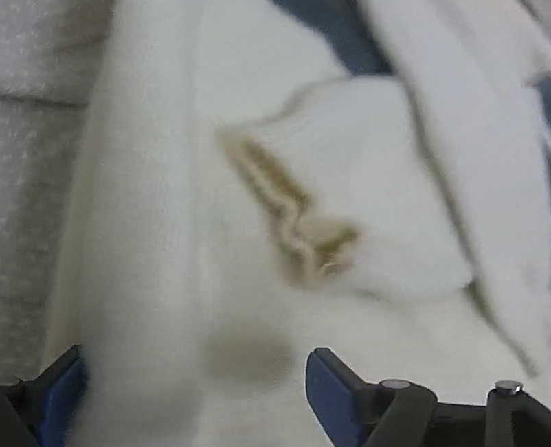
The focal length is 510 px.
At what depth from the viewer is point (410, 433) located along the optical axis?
84 millimetres

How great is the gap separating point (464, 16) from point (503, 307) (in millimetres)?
208

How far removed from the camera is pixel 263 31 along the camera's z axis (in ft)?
0.758

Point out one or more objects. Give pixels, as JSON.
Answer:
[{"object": "white sweater", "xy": [203, 234]}]

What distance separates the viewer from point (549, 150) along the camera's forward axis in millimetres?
454

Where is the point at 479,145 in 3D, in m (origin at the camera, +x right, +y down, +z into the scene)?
(0.139, -0.053, 0.328)

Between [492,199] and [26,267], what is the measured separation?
0.293 m

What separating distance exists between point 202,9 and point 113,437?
0.167 metres

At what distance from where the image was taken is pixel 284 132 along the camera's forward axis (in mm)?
210

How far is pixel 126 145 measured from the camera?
139mm

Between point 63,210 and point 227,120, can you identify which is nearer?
point 63,210

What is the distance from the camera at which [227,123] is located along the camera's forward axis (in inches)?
7.82

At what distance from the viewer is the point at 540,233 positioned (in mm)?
396

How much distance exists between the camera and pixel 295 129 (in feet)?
0.706

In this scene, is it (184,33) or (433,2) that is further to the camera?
(433,2)

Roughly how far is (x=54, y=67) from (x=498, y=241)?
0.298 meters

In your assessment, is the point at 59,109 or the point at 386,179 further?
the point at 386,179

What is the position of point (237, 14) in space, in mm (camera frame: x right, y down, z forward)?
(-15, -96, 222)
